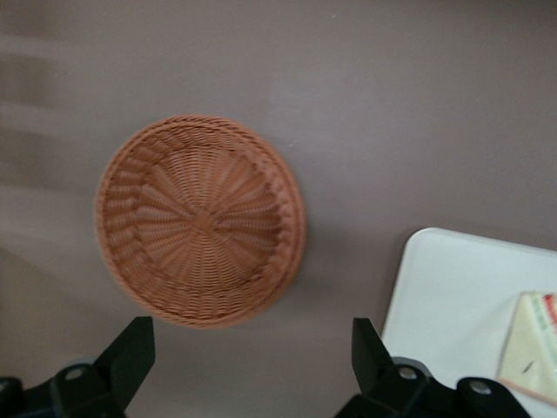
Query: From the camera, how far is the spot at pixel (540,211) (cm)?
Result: 46.6cm
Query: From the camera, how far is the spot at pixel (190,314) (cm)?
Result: 48.4cm
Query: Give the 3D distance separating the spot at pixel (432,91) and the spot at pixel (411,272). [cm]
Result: 25.5cm
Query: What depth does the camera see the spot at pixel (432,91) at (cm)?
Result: 45.7cm
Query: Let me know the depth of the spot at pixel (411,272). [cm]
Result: 49.0cm
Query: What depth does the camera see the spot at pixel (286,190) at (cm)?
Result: 43.4cm
